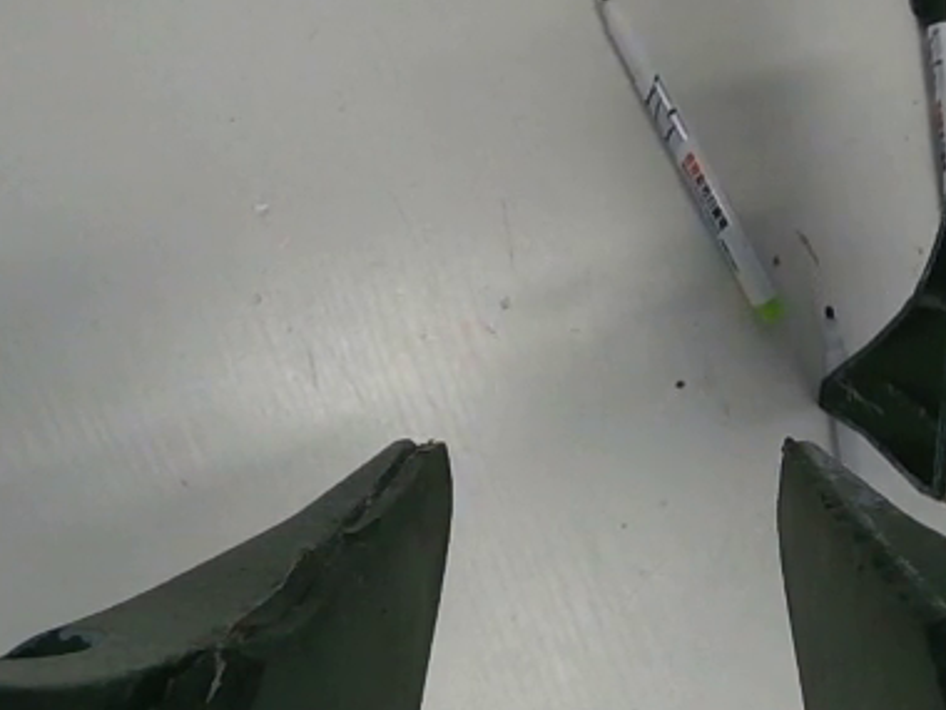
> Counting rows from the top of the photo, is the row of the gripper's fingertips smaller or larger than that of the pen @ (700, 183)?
Larger
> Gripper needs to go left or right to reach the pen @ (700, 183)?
Right
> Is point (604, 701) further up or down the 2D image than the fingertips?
Down
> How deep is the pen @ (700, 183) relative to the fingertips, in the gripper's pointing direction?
Around 18.7 cm
